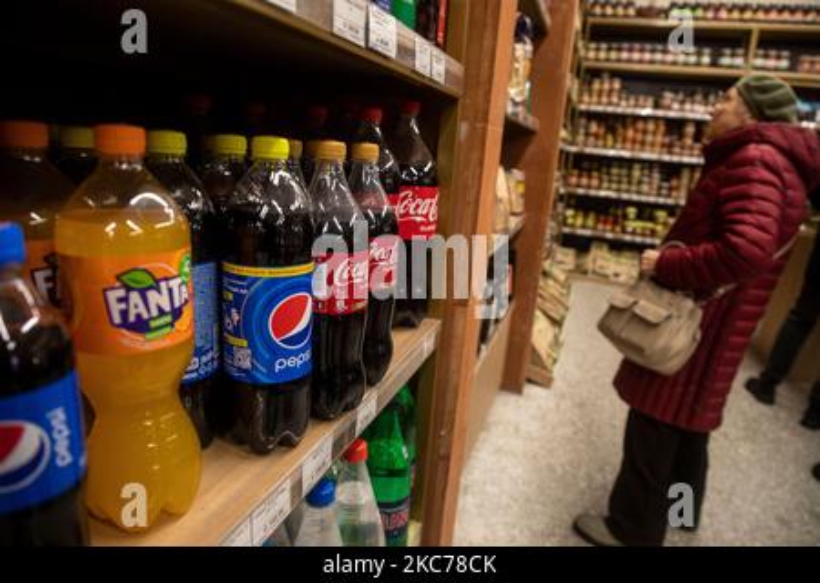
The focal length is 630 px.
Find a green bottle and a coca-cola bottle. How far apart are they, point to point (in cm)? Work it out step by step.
Green bottle: at (390, 474), depth: about 71.3 cm
Coca-cola bottle: at (336, 288), depth: about 50.0 cm
Gap in the image plane: about 21.3 cm
Depth gap = 71.3 - 50.0 = 21.3 cm
Straight-line distance = sqrt(gap in the image plane^2 + depth gap^2) = sqrt(21.3^2 + 21.3^2) = 30.1 cm
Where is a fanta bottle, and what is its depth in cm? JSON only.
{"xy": [130, 330], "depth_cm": 36.1}
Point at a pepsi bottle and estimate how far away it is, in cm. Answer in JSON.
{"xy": [266, 301], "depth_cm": 43.6}
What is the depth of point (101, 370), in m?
0.376
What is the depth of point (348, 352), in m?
0.545
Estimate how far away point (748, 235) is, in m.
0.829
